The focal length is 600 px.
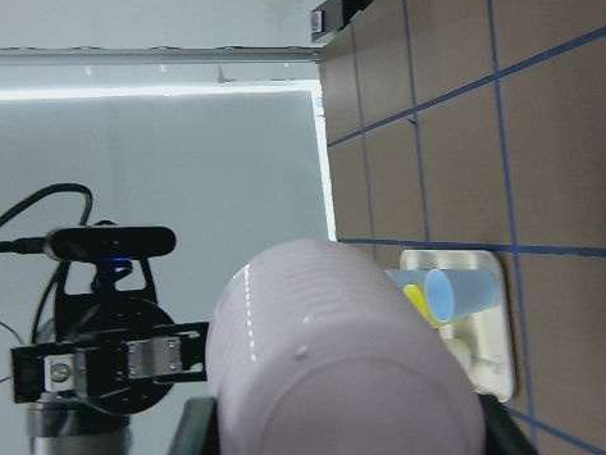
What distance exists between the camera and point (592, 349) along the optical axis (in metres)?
0.702

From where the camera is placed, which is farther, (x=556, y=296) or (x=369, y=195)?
(x=369, y=195)

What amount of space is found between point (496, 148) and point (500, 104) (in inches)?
2.38

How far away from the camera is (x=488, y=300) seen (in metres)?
0.854

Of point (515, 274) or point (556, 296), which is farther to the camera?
point (515, 274)

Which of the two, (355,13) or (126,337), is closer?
(126,337)

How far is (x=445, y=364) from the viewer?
0.130 metres

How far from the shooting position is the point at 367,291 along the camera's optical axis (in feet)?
0.482

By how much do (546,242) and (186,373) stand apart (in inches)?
22.16

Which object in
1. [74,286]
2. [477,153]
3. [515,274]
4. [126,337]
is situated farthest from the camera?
[477,153]

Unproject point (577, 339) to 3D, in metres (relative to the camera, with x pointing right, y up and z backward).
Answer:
(0.330, -0.134, -0.723)

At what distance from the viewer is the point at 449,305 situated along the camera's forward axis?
83.9 cm

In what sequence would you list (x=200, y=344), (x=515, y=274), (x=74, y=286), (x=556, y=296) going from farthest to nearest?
(x=515, y=274), (x=556, y=296), (x=74, y=286), (x=200, y=344)

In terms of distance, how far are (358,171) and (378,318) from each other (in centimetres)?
120.1

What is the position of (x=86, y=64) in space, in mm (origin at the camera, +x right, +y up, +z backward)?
(-492, 370, -1339)

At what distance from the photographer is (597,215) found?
66.9cm

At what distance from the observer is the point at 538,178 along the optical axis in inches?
29.75

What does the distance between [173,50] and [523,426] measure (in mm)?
1074

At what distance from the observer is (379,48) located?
1148mm

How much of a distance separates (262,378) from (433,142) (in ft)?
2.989

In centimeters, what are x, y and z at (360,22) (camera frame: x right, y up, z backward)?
(11.9, 42.4, -122.1)

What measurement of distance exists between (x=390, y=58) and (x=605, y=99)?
0.529m

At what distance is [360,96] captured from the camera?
1.262m
